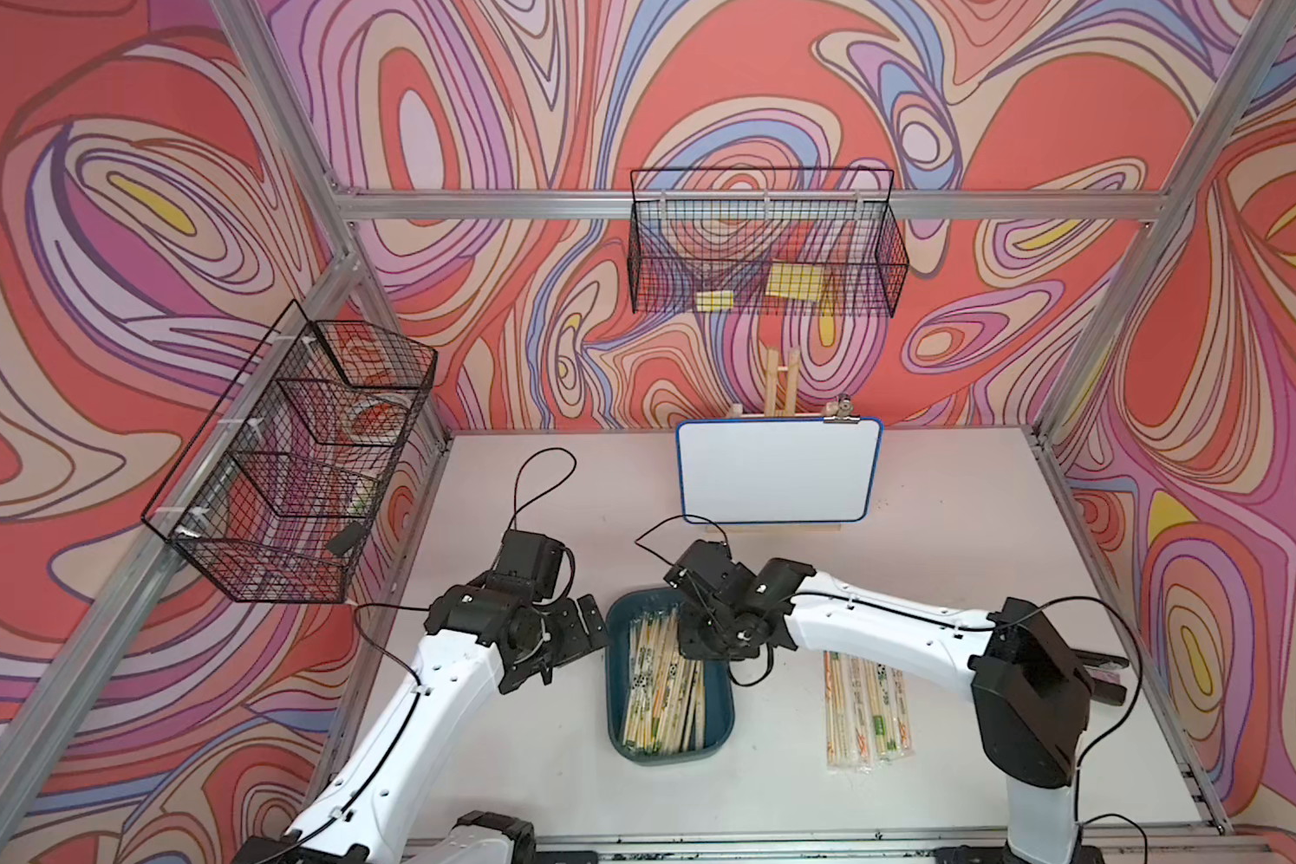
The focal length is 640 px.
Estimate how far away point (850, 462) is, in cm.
95.6
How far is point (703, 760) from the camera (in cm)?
85.2
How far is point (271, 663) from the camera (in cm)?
81.1
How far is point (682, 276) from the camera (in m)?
1.026
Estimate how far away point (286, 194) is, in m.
0.836
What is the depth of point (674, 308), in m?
1.076
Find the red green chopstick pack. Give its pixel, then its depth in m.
(837, 673), 0.916 m
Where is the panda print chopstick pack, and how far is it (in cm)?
(889, 701), 89.3 cm
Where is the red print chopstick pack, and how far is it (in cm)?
(905, 736), 86.1 cm
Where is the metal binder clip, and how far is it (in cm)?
(841, 411), 88.6 cm
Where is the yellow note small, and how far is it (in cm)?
(722, 301), 84.3 cm
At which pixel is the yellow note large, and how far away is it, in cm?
(785, 280), 91.1 cm
